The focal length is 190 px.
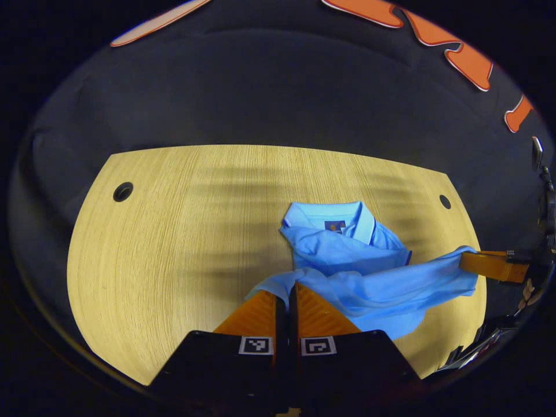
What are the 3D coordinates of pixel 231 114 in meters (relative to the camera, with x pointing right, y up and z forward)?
(-0.100, 0.225, 0.336)

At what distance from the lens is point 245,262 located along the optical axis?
28.7 centimetres

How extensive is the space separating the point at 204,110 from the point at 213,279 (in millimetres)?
367

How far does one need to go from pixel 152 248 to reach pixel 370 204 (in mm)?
462

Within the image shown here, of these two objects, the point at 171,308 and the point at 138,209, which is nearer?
the point at 171,308

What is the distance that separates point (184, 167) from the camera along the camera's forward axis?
1.303 feet

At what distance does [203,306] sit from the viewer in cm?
23.5

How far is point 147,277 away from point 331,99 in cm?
51.9

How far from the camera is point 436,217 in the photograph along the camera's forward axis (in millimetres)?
374

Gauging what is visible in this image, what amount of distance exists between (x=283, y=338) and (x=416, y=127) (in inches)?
20.81

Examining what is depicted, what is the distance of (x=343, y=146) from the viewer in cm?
44.0

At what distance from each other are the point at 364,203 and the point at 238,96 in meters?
0.368

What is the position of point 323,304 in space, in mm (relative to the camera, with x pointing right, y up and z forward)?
(30, -73, 107)

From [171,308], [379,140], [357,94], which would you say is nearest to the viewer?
[171,308]

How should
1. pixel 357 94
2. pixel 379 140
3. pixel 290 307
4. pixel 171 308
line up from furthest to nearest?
pixel 379 140, pixel 357 94, pixel 171 308, pixel 290 307

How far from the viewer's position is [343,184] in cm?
40.3

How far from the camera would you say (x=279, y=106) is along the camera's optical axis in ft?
1.067

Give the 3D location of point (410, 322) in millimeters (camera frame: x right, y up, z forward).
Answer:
(220, -217, 190)

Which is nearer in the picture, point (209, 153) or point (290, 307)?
point (290, 307)

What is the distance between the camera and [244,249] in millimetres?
299

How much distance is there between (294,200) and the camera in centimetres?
36.6

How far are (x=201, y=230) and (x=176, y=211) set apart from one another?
7.7 centimetres

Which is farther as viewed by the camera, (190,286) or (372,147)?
(372,147)
